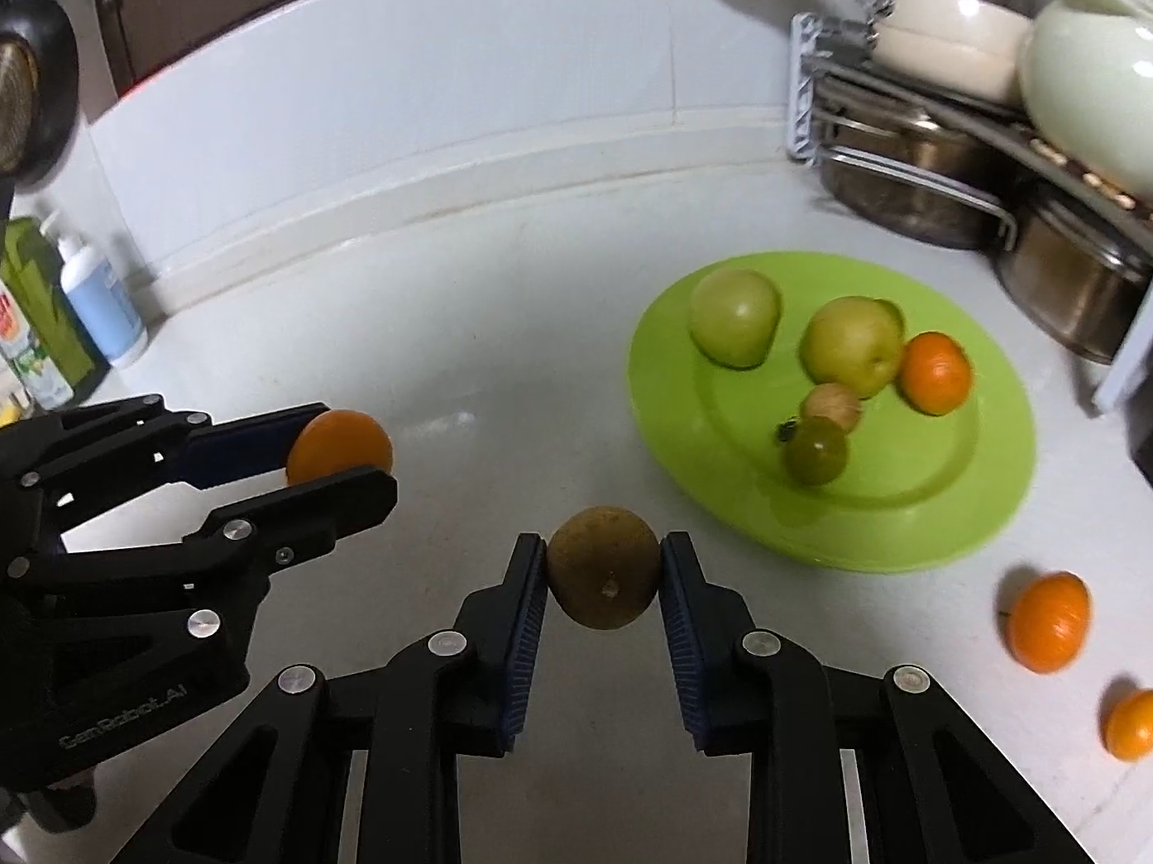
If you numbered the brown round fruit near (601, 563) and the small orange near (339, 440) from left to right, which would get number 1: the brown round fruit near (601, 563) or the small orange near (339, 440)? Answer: the small orange
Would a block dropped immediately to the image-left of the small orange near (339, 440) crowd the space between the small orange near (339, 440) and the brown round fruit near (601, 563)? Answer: no
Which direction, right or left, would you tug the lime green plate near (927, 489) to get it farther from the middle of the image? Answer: right
